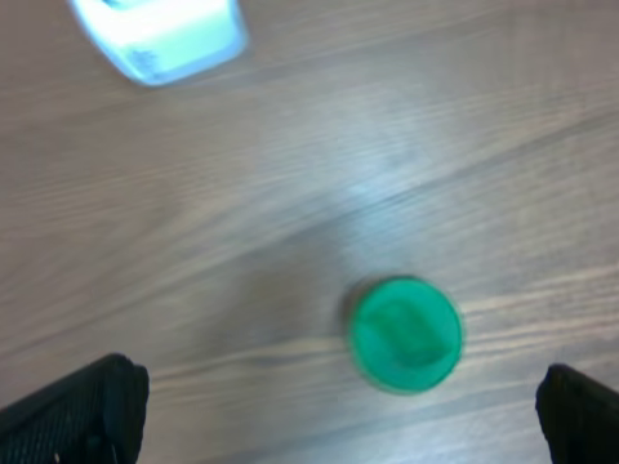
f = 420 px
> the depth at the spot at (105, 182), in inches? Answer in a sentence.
The range from the camera to the spot at (105, 182) is 13.2 inches.
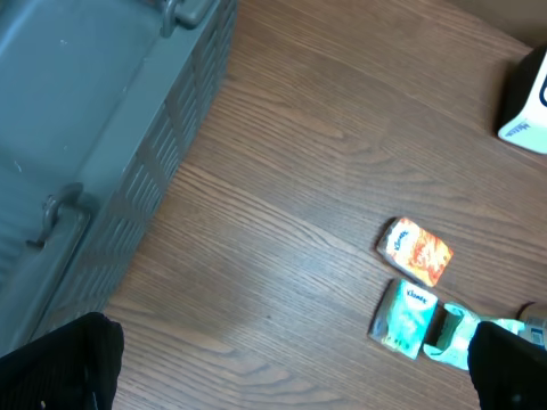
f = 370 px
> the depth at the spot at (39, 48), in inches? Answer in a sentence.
The range from the camera to the spot at (39, 48) is 16.1 inches.
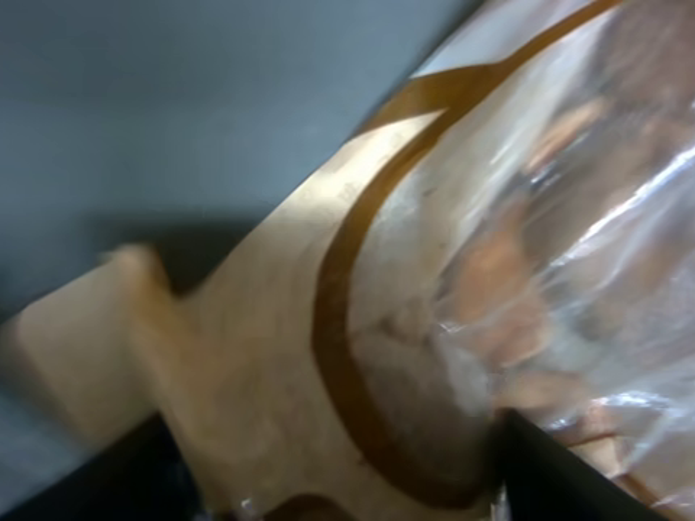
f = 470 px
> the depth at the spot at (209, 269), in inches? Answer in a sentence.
The range from the camera to the spot at (209, 269) is 3.6 inches.
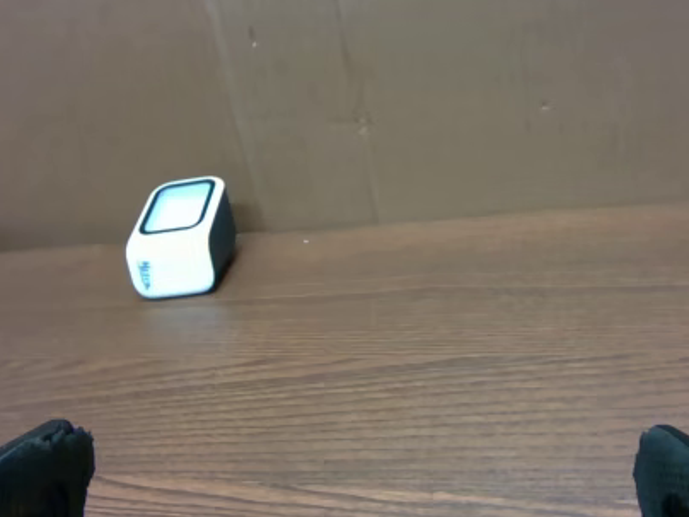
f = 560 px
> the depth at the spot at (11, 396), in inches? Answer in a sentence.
The range from the camera to the spot at (11, 396) is 18.8 inches.
